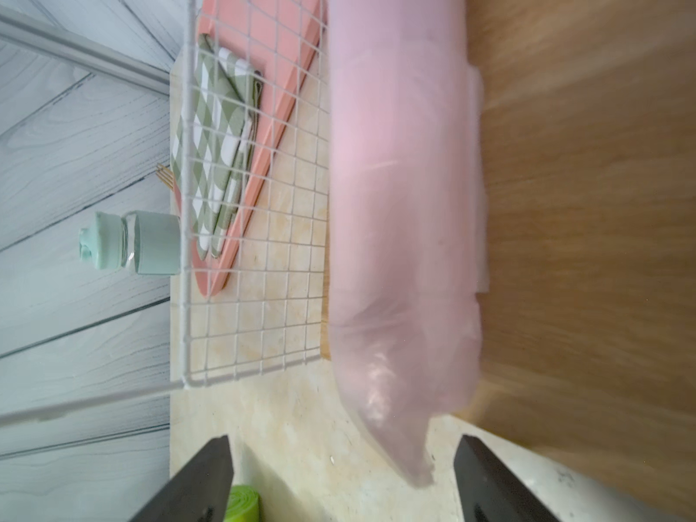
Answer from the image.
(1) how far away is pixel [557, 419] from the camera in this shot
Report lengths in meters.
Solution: 0.080 m
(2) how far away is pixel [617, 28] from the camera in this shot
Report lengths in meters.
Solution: 0.075 m
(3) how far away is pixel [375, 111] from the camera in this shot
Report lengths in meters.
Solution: 0.087 m
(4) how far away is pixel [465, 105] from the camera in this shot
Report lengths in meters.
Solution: 0.094 m
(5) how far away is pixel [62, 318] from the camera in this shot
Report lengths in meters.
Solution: 0.441 m
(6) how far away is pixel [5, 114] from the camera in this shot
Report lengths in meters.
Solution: 0.405 m
